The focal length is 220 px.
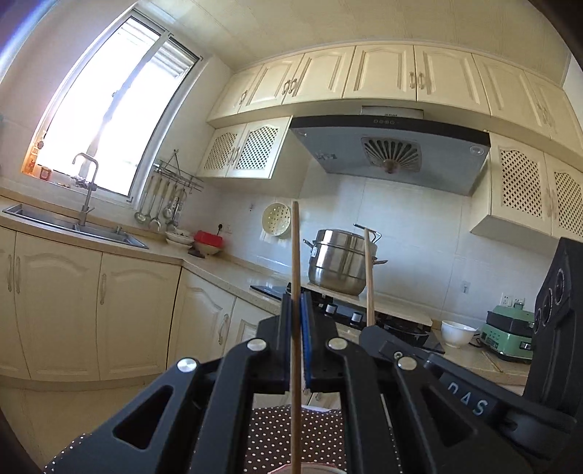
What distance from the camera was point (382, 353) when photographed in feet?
0.38

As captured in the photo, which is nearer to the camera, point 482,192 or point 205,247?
point 482,192

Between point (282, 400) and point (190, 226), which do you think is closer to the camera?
point (282, 400)

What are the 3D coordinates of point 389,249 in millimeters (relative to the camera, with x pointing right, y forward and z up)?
(517, 1132, -31)

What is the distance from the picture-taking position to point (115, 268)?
2.340 feet

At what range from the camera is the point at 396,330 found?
2.403 ft

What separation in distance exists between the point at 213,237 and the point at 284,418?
4.813ft

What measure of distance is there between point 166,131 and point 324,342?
1702 millimetres

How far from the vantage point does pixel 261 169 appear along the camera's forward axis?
1.25 m

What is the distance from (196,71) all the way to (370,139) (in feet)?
5.00

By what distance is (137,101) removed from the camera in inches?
41.13

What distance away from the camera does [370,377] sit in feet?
0.19

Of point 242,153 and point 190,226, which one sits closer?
point 242,153

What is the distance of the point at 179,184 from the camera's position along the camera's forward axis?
57.46 inches

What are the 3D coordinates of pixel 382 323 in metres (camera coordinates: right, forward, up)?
(0.357, 0.816, -0.319)

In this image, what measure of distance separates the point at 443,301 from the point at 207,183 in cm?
180.2

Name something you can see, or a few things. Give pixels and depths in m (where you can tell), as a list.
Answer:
- white bowl (457, 332): 0.583 m
- wooden chopstick (296, 263)

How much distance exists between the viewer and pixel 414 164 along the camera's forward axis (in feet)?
3.08
